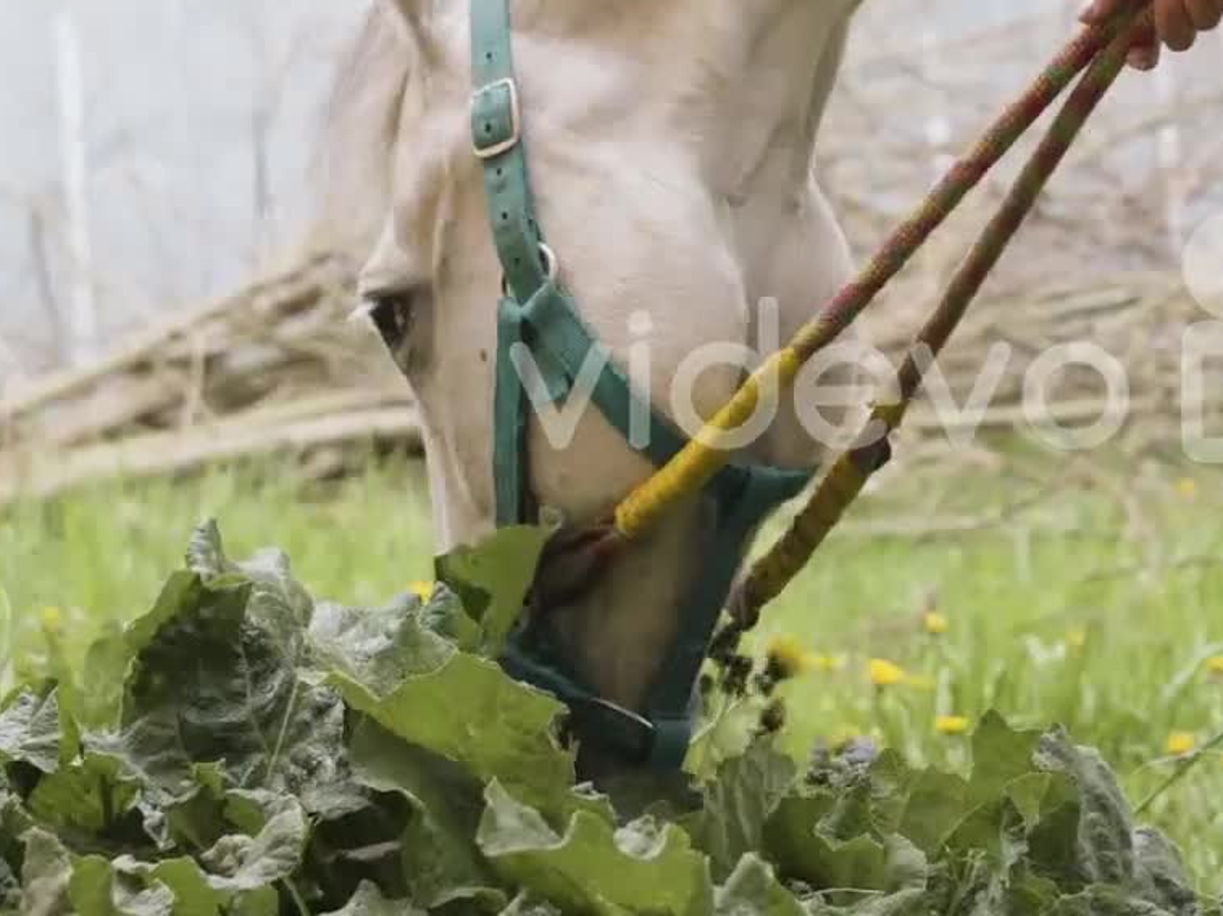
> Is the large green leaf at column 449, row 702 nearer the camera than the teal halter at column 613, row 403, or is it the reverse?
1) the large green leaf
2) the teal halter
1
